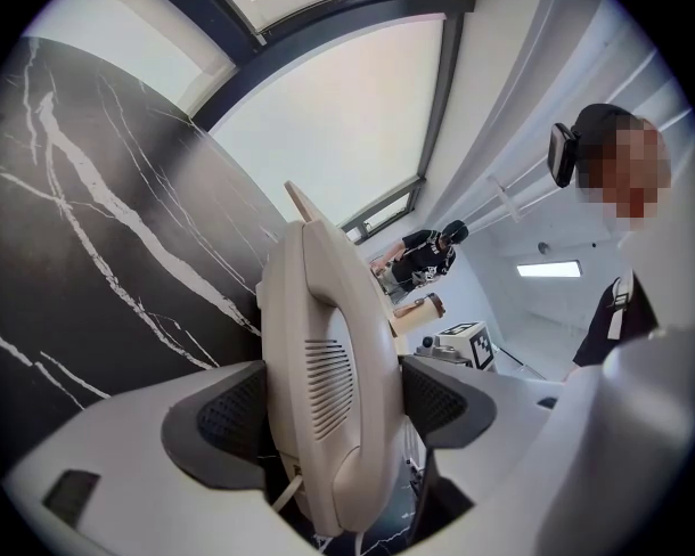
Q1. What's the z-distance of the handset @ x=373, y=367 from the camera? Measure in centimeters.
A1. 6.9 centimetres

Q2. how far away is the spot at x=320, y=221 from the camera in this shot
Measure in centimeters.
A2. 9.6 centimetres

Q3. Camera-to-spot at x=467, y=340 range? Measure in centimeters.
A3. 19.2 centimetres

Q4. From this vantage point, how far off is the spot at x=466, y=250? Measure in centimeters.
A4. 320.6 centimetres

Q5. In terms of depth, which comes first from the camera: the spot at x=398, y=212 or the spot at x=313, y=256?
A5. The spot at x=313, y=256

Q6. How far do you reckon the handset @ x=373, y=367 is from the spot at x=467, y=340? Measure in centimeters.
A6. 19.4 centimetres

